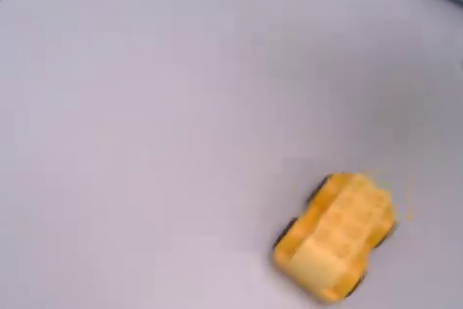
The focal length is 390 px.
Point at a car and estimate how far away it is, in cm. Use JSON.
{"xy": [324, 246], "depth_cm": 24.5}
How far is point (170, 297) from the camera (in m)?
0.260
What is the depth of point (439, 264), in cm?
29.3
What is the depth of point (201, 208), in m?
0.292
